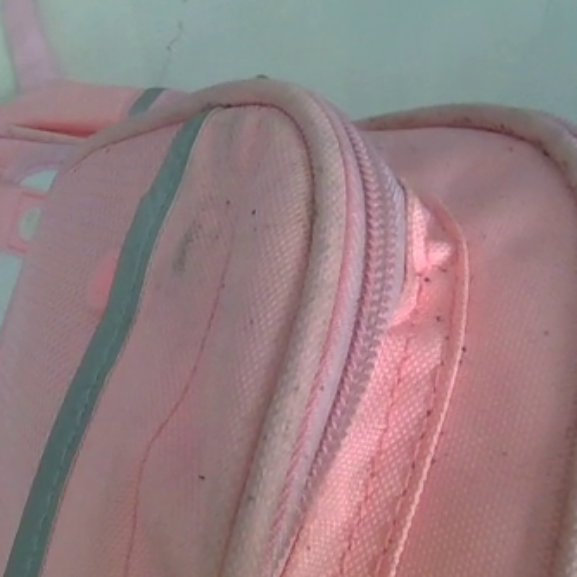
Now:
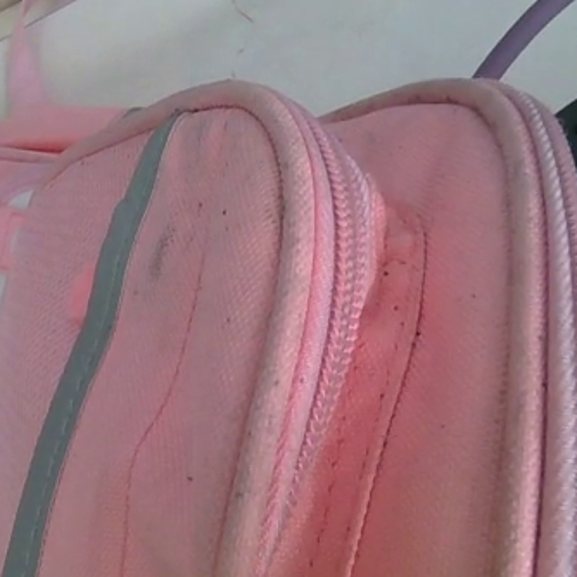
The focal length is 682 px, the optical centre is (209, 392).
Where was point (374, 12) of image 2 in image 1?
out of view
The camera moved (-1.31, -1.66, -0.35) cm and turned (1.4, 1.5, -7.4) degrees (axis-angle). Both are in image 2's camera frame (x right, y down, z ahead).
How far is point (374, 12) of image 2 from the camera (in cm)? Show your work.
In image 1: out of view, so can't triangulate
Estimated depth ≈ 45.1 cm
